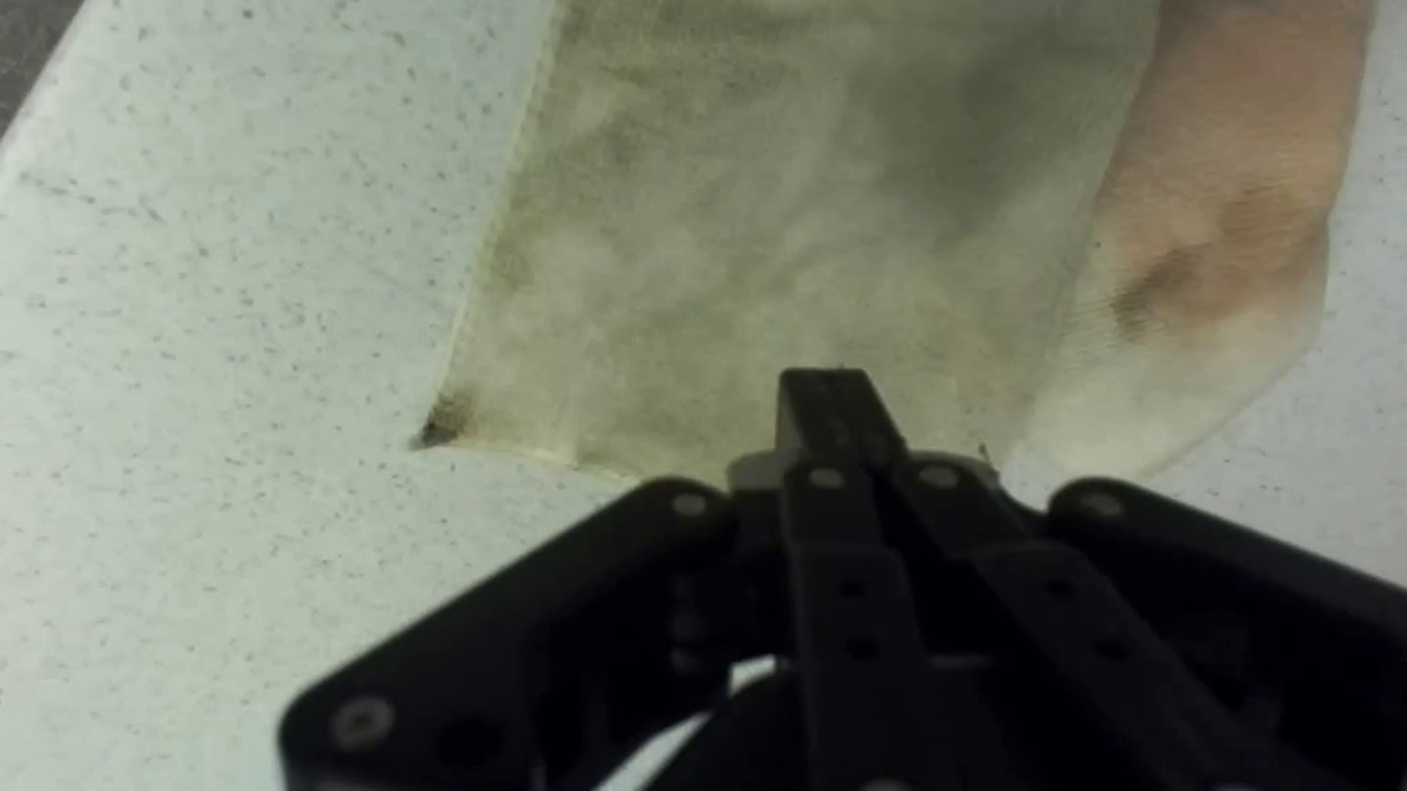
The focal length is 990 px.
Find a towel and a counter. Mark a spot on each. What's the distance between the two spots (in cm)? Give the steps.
Towel: pixel (755, 201), depth ~ 22.7 cm
Counter: pixel (217, 267), depth ~ 22.1 cm
Difference across the image ~ 12.2 cm
Depth difference = 22.7 - 22.1 = 0.6 cm
Straight-line distance = sqrt(difference across the image**2 + depth difference**2) = sqrt(12.2**2 + 0.6**2) = 12.2 cm
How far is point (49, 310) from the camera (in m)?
0.222
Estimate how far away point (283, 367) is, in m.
0.239
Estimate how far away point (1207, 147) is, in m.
0.233
